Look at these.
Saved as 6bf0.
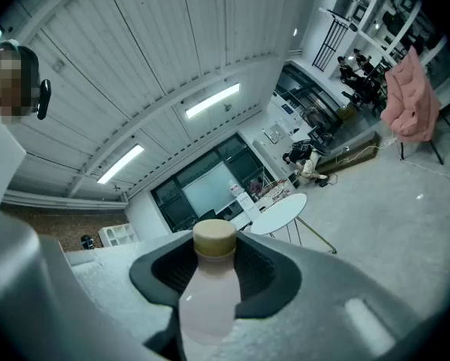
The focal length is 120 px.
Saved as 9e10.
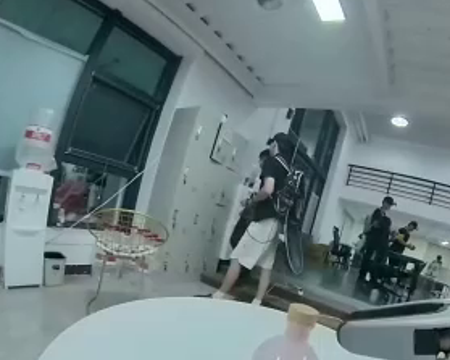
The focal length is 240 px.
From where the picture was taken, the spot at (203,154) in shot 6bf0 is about 3.78 m away.
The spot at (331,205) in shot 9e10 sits 4.61 m from the camera.
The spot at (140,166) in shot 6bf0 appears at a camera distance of 2.67 m.
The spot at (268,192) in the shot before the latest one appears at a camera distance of 3.28 m.
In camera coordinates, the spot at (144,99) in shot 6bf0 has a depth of 1.36 m.
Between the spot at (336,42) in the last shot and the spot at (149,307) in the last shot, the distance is 2.92 m.
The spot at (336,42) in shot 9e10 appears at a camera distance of 2.42 m.
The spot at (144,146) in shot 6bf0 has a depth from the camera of 2.21 m.
